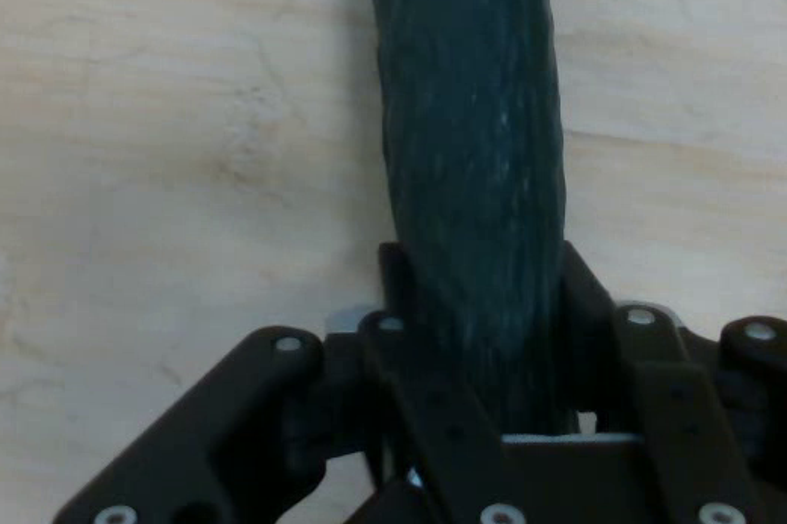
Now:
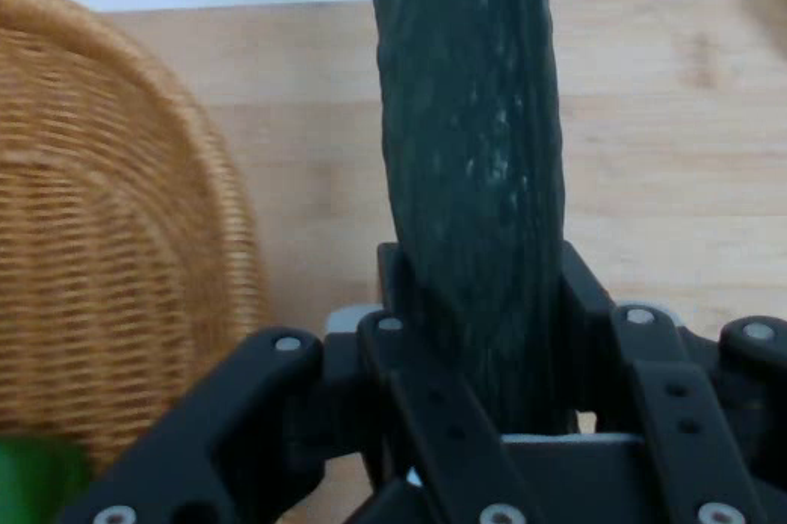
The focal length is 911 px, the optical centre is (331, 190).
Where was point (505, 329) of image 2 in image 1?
moved
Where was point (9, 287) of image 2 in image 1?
out of view
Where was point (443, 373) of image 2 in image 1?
on the gripper
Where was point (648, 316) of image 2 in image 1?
on the gripper
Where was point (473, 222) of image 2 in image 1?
moved
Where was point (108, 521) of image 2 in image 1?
on the gripper
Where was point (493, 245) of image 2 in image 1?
moved
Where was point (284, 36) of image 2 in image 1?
out of view
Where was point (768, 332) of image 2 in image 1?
on the gripper
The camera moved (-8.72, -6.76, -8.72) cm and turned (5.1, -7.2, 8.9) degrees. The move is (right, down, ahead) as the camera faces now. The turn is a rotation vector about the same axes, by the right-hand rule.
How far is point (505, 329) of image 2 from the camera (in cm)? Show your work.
Same point in image 1: it moved, so can't triangulate
Depth by eye ~ 16.1 cm
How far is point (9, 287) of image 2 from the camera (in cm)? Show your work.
Same point in image 1: out of view, so can't triangulate
Depth by eye ~ 35.2 cm
